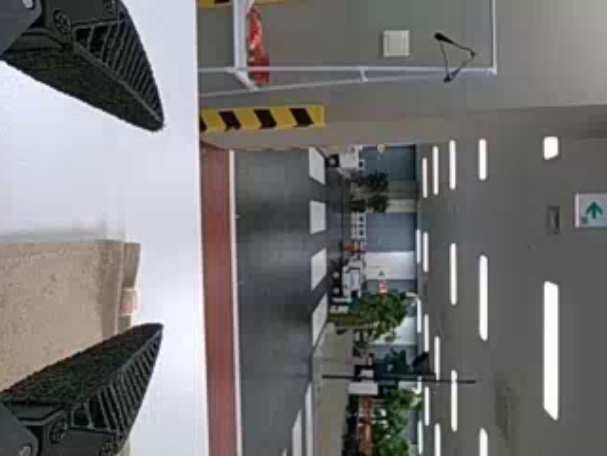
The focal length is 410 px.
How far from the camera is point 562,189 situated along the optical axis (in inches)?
137.00

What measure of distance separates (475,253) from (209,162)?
5.248m

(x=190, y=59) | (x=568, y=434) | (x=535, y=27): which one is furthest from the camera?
(x=568, y=434)

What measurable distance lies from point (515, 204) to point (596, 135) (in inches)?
93.83

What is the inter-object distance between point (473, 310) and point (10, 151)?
727.2 cm

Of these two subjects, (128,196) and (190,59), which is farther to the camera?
(190,59)

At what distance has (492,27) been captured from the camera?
1747mm

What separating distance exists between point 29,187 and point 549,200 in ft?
13.995

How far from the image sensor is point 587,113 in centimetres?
194.9

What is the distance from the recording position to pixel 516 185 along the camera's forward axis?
4617 mm

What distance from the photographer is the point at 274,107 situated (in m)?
2.078

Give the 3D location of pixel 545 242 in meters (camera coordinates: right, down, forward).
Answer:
(2.350, 0.138, 3.861)

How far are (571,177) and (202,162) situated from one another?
116.23 inches

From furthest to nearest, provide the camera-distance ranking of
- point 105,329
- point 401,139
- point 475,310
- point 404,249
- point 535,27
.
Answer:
1. point 404,249
2. point 475,310
3. point 401,139
4. point 535,27
5. point 105,329

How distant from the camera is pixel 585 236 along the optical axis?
311.2 centimetres

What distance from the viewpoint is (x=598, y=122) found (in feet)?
6.911

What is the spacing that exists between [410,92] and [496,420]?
17.426 ft

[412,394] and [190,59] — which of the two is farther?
[412,394]

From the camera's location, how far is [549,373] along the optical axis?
12.242ft

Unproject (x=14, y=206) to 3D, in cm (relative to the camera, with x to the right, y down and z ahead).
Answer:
(-20.6, -1.6, 30.1)

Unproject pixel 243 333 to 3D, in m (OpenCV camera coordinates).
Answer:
(-0.474, 0.845, 3.328)

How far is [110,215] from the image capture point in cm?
40.2

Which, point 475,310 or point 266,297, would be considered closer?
point 266,297
